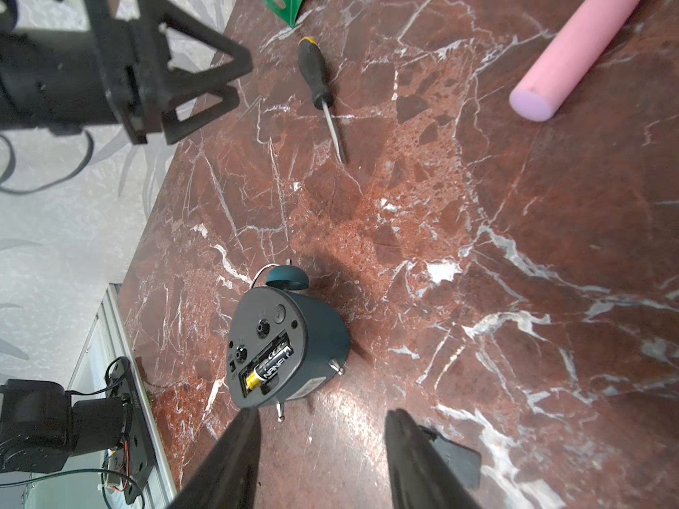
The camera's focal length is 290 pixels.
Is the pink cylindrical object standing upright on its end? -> No, it's lying down.
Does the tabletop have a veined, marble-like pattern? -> Yes, it does.
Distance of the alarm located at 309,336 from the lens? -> 186 mm
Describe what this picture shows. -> A reddish-brown marble-patterned surface holds an alarm clock with its battery exposed, a screwdriver, a pink cylinder and a small dark flat object, with black robot gripper parts around the edges.
